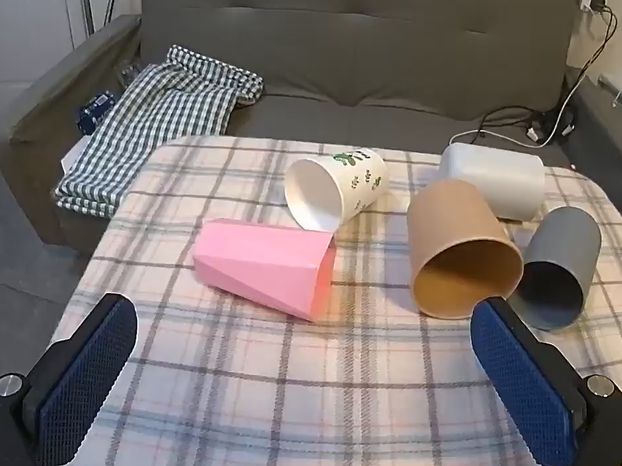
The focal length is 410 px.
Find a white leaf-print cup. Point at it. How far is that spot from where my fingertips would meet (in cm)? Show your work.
Where the fingertips would meet: pixel (302, 288), depth ≈ 13.1 cm
White leaf-print cup: pixel (338, 186), depth ≈ 33.2 cm
Forward = object depth − fingertip depth = 33.2 − 13.1 = 20.1 cm
Right of the fingertips ≈ 2.9 cm
Down from the fingertips ≈ -3.1 cm
Straight-line distance = √(forward² + right² + down²) = √(20.1² + 2.9² + (-3.1)²) = 20.5 cm
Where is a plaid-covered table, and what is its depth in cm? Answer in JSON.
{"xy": [317, 392], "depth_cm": 24.8}
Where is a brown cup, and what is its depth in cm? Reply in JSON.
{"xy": [460, 259], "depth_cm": 34.0}
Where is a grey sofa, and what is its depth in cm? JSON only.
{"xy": [350, 33], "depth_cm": 93.8}
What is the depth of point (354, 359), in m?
0.270
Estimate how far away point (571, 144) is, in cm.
87.6
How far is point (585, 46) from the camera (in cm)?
95.6
